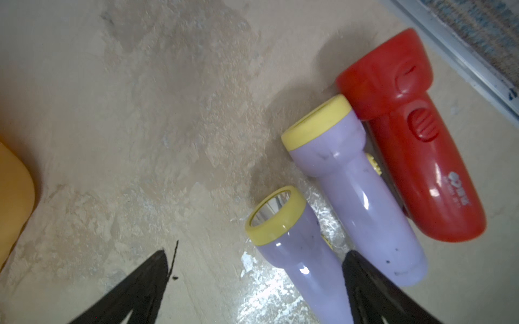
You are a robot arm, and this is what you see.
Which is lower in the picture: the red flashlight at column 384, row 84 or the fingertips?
the fingertips
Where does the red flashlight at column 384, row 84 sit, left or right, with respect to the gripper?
right
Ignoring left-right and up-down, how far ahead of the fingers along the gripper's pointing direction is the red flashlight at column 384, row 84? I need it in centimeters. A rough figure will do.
4
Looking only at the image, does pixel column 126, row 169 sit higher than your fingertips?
yes
